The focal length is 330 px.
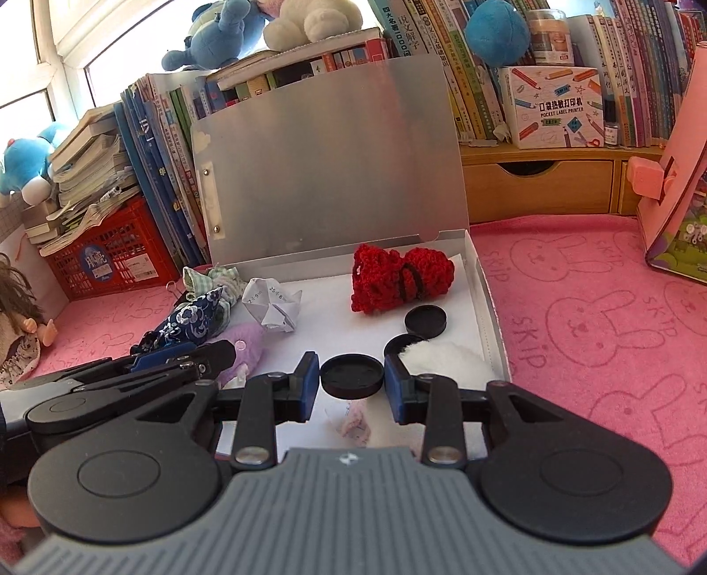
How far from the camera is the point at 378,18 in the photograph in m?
0.290

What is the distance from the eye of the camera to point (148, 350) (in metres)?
0.207

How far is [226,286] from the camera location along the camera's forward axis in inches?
12.76

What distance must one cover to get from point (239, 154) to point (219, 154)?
0.093 feet

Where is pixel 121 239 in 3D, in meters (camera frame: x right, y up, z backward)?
(-0.355, 0.065, -0.419)

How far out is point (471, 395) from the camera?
3.54 inches

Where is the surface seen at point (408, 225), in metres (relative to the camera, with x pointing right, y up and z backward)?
(0.060, 0.059, -0.337)

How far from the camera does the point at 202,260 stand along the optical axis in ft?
1.469

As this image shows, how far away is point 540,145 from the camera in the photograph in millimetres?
300

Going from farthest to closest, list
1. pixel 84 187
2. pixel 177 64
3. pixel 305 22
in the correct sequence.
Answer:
pixel 84 187, pixel 177 64, pixel 305 22

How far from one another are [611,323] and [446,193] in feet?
0.660

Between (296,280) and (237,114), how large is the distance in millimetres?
214

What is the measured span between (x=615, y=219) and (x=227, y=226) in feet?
1.559

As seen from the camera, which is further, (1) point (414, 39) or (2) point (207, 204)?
(2) point (207, 204)

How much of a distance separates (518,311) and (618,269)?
0.430 ft

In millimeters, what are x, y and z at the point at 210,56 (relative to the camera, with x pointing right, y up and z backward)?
(-186, 300, -334)

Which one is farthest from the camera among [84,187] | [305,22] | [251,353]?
[84,187]

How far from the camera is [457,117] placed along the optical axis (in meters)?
0.355

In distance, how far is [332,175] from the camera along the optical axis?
347 mm

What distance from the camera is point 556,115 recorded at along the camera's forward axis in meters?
0.275

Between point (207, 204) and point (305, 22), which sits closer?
point (305, 22)

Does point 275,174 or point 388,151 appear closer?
point 388,151

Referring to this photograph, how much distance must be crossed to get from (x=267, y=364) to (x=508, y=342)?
191mm
